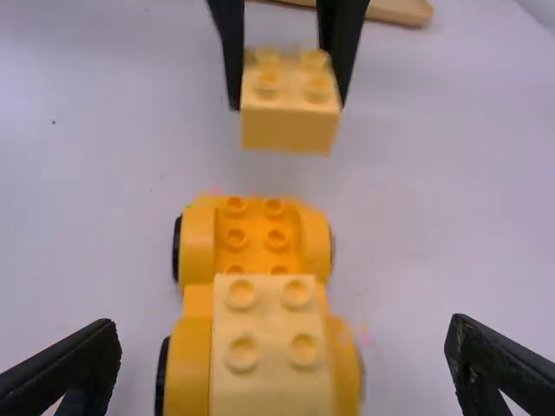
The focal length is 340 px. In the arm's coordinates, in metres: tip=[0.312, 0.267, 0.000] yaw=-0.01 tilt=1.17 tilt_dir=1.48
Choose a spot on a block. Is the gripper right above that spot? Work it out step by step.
Block: at (290, 94)
Where the gripper would land: (279, 340)
Error right in the picture ≈ -0.004 m
Error up in the picture ≈ 0.067 m
Picture right, in the arm's axes = (cos(yaw), sin(yaw)) = (cos(-0.01), sin(-0.01)) = (1.000, -0.010)
Picture up, in the arm's axes = (-sin(yaw), cos(yaw)) = (0.010, 1.000)
Move = error right × picture right + error up × picture up = -0.004 × (1.000, -0.010) + 0.067 × (0.010, 1.000) = (-0.003, 0.067) m
Goal = tip + move = (0.312, 0.267) + (-0.003, 0.067) = (0.309, 0.334) m
Distance to move = √((-0.003)² + 0.067²) = 0.067 m
Lined up (within 0.02 m)? 0.067 ≥ 0.02, so no
